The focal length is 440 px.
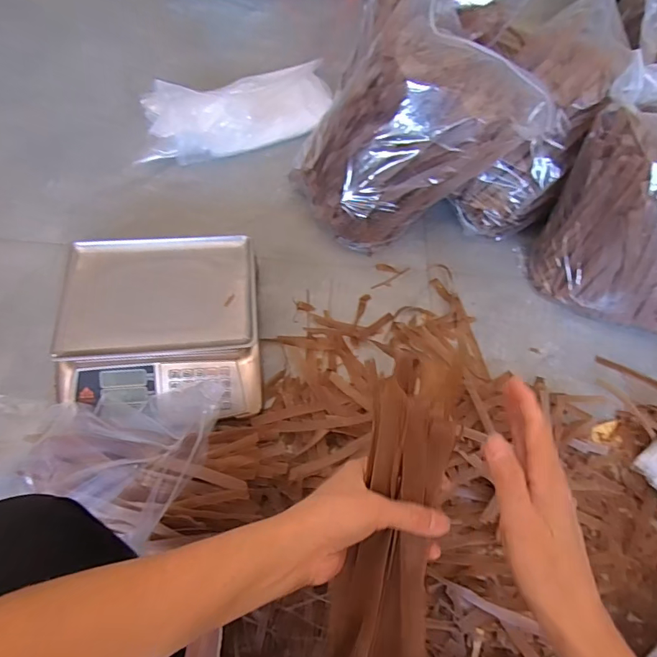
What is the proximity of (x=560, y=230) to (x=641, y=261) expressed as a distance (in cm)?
14.4

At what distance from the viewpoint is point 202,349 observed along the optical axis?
741 mm

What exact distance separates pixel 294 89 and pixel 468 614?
1164 millimetres

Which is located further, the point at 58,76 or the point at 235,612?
the point at 58,76

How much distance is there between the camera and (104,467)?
0.520 meters

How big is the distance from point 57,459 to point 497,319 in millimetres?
797

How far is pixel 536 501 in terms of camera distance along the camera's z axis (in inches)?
10.84

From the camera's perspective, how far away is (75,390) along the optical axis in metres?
0.701

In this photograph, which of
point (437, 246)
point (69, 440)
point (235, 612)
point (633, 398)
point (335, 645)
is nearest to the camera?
point (235, 612)

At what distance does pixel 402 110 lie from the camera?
2.494ft

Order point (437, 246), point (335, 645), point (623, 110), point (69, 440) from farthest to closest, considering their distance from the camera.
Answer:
point (437, 246), point (623, 110), point (69, 440), point (335, 645)

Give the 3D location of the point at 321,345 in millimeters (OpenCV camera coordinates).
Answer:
(-13, 34, 833)

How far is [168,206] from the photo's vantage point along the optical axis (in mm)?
970

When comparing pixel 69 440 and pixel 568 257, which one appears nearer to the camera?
pixel 69 440

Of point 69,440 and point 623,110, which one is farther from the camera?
point 623,110

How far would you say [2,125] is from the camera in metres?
1.073

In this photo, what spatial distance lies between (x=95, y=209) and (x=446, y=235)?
29.78 inches

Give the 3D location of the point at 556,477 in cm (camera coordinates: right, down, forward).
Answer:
(14.7, 9.6, 28.2)

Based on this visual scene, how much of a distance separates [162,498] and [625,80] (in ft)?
3.054

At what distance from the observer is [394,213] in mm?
865

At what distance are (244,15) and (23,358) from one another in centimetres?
118.9

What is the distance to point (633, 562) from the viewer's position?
687 millimetres

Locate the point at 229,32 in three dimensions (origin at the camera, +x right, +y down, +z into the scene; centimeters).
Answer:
(-29.1, -87.0, 131.2)
